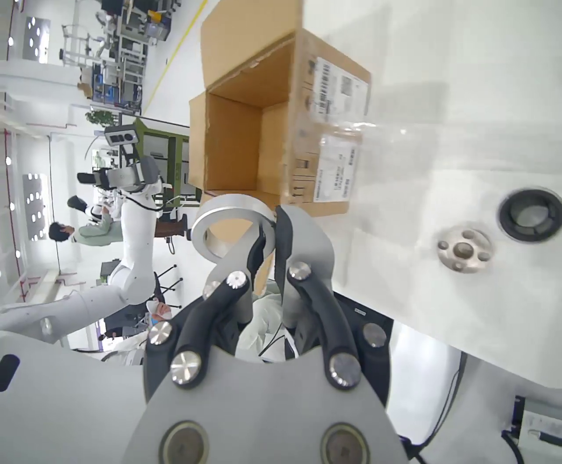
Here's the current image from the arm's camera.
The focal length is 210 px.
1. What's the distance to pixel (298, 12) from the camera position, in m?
Pixel (298, 12) sits about 0.221 m away.
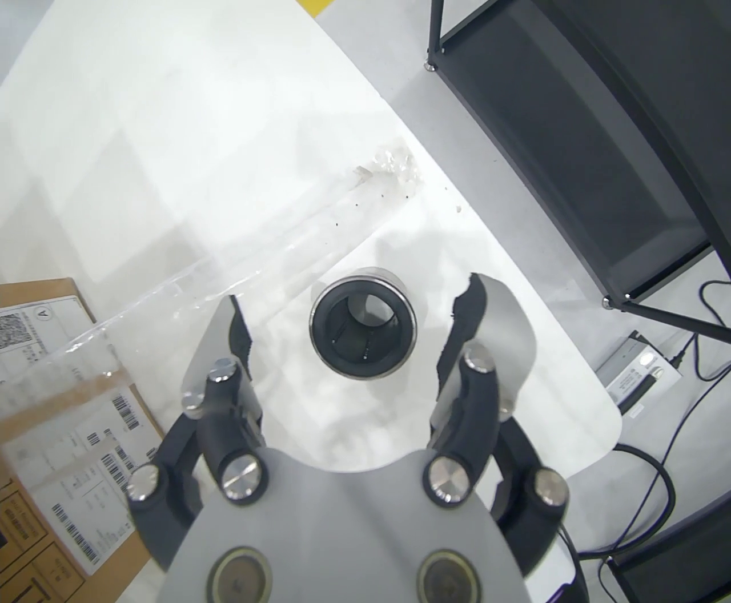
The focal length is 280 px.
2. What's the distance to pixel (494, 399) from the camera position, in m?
Pixel (494, 399) sits about 0.069 m away.
